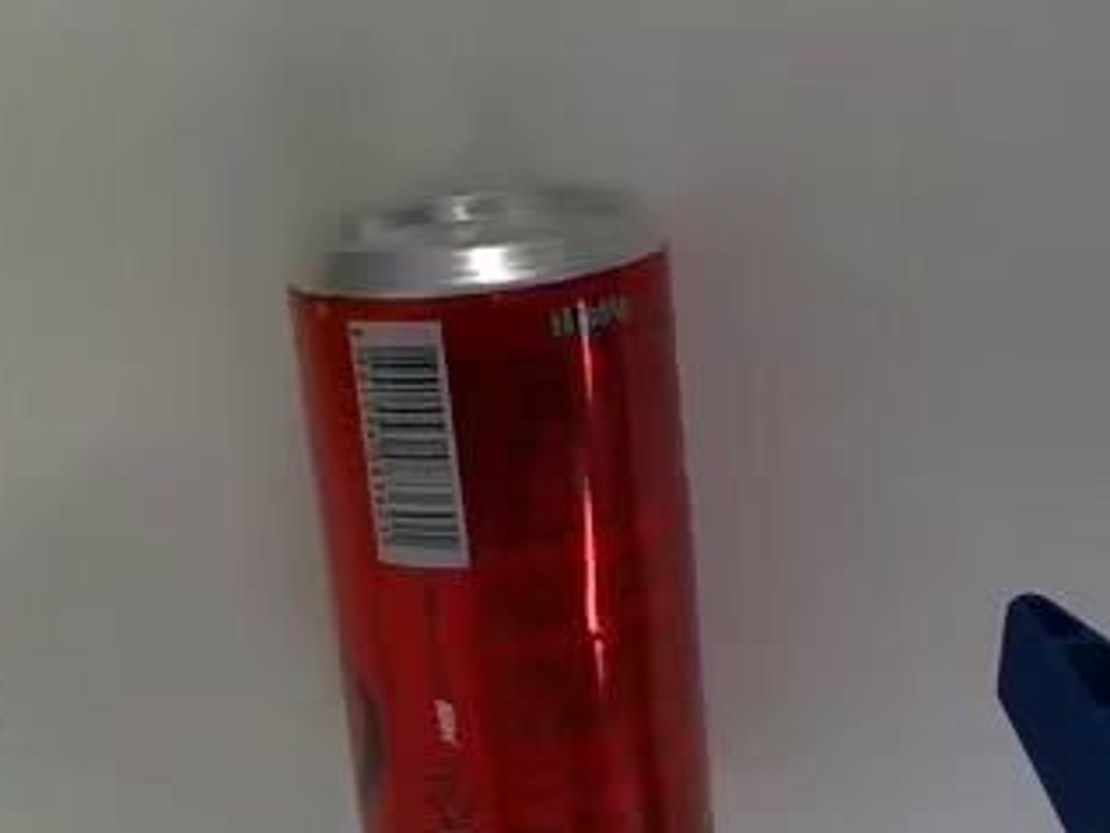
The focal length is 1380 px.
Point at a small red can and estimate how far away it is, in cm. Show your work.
Pixel: (512, 603)
Edge pixels: (334, 607), (693, 577)
Size in pixels = √((693 − 334)² + (607 − 577)²) = 360 px
Real size ≈ 5.0 cm
Distance from the camera = focal length × real size / size in pixels = 1380 × 5.0 / 360 = 19.2 cm
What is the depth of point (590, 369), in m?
0.172
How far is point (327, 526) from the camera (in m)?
0.188
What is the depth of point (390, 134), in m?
0.219
